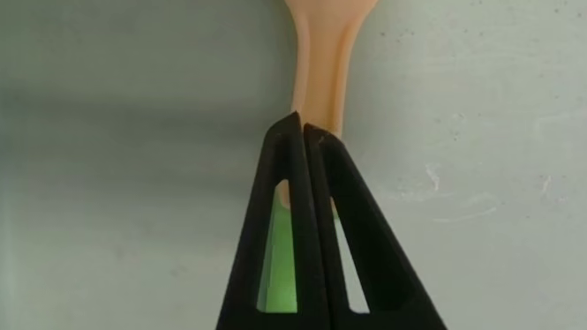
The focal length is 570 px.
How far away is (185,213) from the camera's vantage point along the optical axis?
0.143 metres

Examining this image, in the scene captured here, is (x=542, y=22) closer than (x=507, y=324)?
Yes

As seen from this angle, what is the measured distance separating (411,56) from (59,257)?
10.2 cm

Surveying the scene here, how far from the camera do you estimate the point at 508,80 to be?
13.9 cm

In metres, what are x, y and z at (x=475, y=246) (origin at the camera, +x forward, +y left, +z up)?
(0.156, -0.048, -0.022)

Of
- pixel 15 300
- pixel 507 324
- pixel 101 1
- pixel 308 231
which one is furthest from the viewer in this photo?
pixel 507 324

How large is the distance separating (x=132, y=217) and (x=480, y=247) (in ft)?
0.303

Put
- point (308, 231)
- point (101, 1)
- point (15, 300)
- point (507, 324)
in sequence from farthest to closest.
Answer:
point (507, 324), point (15, 300), point (101, 1), point (308, 231)

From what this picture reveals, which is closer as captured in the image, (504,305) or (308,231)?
(308,231)

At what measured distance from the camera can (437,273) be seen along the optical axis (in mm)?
159

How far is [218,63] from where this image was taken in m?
0.129

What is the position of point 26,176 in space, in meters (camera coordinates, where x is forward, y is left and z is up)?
(0.135, 0.065, -0.003)

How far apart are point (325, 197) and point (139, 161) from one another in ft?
0.196

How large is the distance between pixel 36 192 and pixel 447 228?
105 mm

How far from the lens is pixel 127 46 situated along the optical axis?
126mm

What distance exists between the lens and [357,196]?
97 millimetres

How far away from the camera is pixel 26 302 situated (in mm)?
148

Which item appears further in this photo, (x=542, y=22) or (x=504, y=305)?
(x=504, y=305)

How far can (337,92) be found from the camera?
130 millimetres

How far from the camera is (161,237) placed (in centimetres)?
14.5

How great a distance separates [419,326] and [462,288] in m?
0.095

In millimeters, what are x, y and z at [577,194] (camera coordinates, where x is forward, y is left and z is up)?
(154, -74, -8)

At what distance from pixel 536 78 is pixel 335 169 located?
2.52 inches
